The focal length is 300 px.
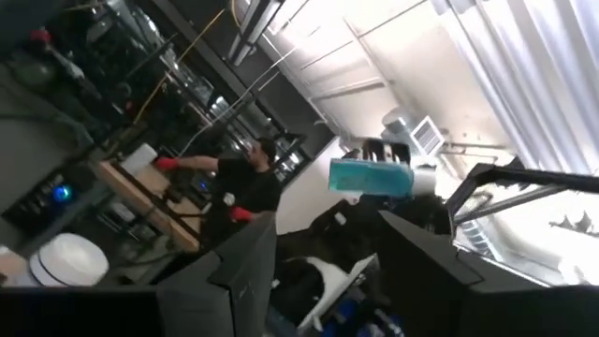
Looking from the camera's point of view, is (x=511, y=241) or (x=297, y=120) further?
(x=297, y=120)

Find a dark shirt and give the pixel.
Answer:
(245, 183)

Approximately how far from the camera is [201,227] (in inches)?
81.88

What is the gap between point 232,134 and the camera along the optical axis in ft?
15.424

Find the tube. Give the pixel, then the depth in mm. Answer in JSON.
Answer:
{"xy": [369, 176], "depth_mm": 267}

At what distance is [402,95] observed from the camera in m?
3.255

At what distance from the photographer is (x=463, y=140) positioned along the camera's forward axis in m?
3.015

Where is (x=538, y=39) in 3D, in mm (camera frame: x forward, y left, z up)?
(1378, -1090, 605)

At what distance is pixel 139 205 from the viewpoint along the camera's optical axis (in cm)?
171.2

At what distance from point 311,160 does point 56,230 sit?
397.3cm

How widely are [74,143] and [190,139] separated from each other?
4.559 ft

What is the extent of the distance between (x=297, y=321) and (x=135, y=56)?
3.998m

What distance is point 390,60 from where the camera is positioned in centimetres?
295.3

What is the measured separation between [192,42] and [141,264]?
10.543ft

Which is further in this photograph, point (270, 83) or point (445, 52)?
point (270, 83)

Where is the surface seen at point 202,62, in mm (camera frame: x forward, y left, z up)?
(4457, 1458, 1610)

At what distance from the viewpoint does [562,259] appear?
270.6 cm

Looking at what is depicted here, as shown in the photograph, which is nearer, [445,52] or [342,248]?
[342,248]

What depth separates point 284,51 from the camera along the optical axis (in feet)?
14.539
